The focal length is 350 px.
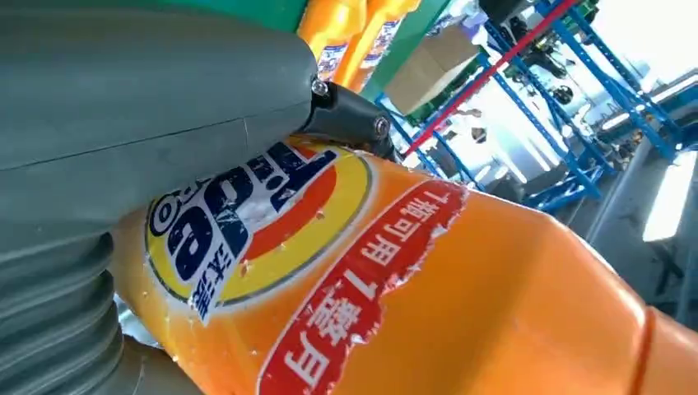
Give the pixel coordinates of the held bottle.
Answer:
(429, 288)

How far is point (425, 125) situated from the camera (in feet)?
10.032

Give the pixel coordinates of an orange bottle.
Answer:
(461, 305)

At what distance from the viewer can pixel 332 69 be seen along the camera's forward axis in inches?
20.29
